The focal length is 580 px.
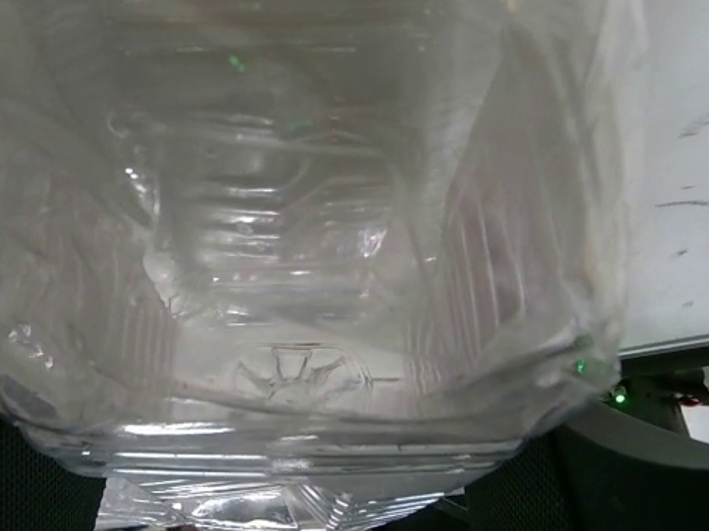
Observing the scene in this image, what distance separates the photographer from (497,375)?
0.11 m

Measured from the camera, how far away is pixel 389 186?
0.14m

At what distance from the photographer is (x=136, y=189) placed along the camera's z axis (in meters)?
0.13

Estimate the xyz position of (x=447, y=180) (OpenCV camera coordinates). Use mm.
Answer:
(22, -20, 138)

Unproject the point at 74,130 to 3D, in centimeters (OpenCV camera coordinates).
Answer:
(-6.1, -2.9, 12.1)

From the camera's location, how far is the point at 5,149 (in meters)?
0.12

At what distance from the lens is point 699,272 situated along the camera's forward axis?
0.748 ft

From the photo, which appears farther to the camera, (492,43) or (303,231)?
(303,231)

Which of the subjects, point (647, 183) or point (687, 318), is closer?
point (647, 183)

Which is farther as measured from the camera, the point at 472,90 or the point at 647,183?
the point at 647,183

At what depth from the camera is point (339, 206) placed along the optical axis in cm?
14.4

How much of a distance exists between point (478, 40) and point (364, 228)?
0.179 ft

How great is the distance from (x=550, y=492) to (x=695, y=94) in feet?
0.33

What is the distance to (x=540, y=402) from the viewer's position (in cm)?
9.6

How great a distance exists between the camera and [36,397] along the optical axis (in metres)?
0.09

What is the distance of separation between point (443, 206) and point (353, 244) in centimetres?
2.6

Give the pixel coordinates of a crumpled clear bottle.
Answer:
[255,202]
